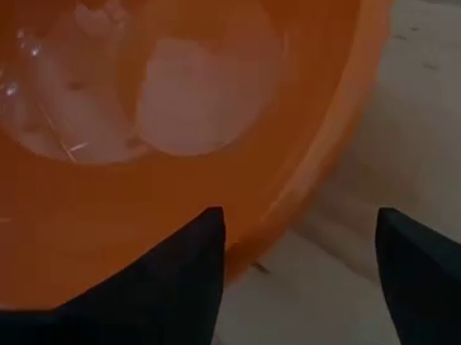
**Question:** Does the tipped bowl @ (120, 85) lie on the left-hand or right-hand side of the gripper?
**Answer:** Left, no doubt.

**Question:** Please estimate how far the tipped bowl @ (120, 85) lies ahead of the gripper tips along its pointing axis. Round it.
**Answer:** That'd be 5in.

